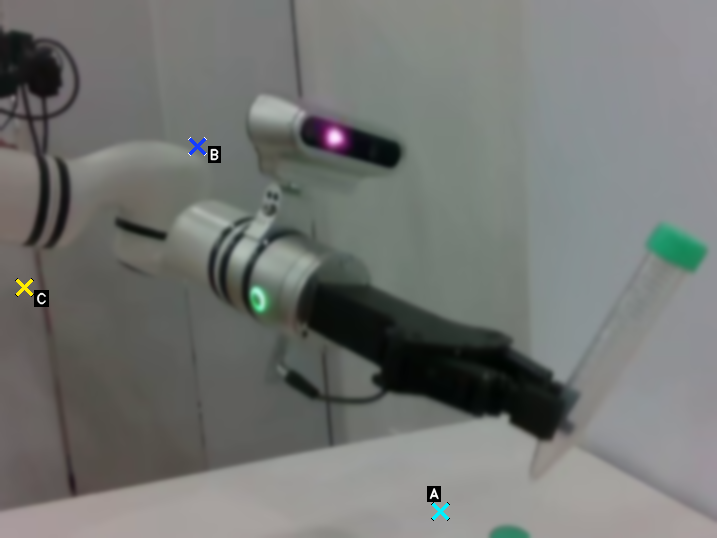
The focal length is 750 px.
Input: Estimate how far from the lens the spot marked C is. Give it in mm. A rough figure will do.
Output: 2005
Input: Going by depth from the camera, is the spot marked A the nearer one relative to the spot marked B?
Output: yep
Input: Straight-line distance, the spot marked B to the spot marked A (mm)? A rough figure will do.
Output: 1564
